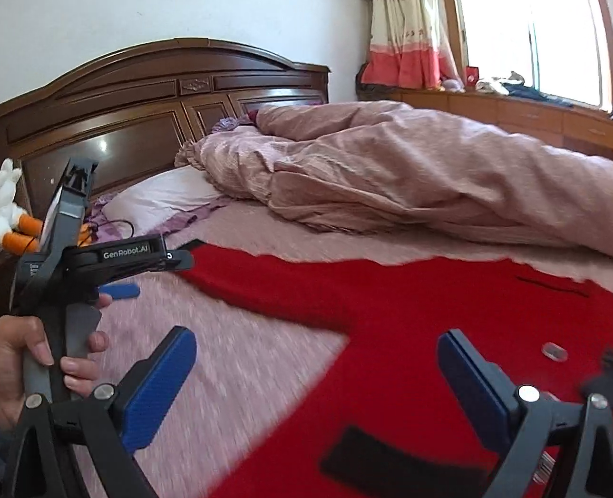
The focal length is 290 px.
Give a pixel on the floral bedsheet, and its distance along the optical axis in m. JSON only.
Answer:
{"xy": [241, 363], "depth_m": 0.277}

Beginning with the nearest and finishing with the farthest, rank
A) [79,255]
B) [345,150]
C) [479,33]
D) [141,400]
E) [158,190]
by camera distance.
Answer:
[141,400]
[79,255]
[345,150]
[158,190]
[479,33]

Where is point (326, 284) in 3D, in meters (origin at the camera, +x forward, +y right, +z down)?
(0.372, 0.026, 0.046)

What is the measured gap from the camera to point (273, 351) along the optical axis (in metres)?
0.291

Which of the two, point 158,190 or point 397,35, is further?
point 397,35

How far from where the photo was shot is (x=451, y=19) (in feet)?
5.548

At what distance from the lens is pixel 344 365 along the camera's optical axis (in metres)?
0.252

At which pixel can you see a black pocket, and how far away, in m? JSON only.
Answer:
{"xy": [403, 469], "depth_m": 0.152}

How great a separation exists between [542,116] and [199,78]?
213.7 cm

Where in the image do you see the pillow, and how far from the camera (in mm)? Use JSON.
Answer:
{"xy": [160, 202], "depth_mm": 700}

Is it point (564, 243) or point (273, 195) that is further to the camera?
point (273, 195)

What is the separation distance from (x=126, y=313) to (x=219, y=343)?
172 mm

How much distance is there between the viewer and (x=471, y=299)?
30.6 centimetres

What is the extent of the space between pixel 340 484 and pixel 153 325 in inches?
11.58

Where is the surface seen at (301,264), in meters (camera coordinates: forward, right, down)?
(0.437, -0.008, 0.023)

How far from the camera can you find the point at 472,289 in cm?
32.0

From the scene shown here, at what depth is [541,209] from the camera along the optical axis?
341 millimetres

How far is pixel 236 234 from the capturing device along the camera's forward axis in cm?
57.9

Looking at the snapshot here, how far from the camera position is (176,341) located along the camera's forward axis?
9.6 centimetres

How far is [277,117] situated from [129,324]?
93.2 cm
